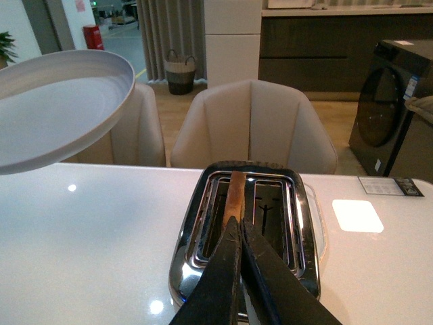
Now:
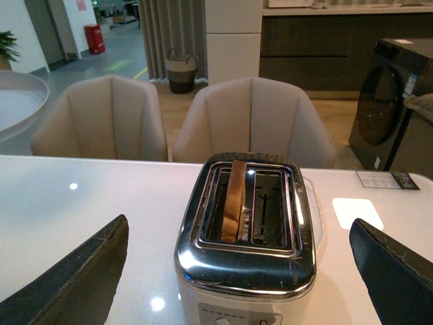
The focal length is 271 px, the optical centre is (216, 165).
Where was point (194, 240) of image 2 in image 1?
[190, 257]
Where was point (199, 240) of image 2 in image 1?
[195, 258]
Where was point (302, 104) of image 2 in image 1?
[302, 108]
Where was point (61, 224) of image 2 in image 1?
[55, 233]
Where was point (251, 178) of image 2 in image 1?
[251, 186]
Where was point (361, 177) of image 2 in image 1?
[363, 183]
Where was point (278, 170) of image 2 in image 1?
[279, 181]
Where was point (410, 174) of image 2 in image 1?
[413, 180]
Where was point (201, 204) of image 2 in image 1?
[198, 218]
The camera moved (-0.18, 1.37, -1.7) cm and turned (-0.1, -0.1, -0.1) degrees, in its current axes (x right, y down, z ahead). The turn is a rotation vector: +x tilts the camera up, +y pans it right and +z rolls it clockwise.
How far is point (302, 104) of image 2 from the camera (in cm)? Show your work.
Match in image 1: (302, 108)
Lens distortion: small
With the camera's turn undone = (302, 108) rotated by (0.1, 0.1, 0.1) degrees = (303, 108)
Parallax in y = 108 - 104 = 4 px, too small to triangulate
Depth by eye: about 85.5 cm
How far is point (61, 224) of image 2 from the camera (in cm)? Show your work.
Match in image 1: (55, 233)
Lens distortion: small
With the camera's turn undone = (55, 233) rotated by (0.1, 0.1, 0.1) degrees = (56, 232)
Parallax in y = 232 - 224 = 8 px, too small to triangulate
Depth by eye: about 58.3 cm
